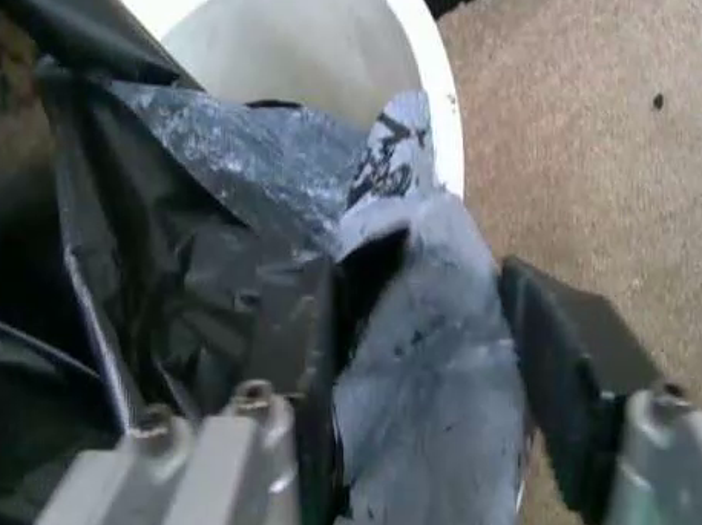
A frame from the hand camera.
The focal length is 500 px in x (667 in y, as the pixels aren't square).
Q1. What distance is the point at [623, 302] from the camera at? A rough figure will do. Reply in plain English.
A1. From the viewpoint of this photo, the point at [623, 302] is 38 cm away.

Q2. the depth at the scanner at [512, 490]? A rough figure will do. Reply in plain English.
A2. I'd need a view that shows the scanner, and this one doesn't.

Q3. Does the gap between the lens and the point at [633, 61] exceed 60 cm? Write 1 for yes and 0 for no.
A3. 0

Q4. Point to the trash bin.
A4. [308, 42]

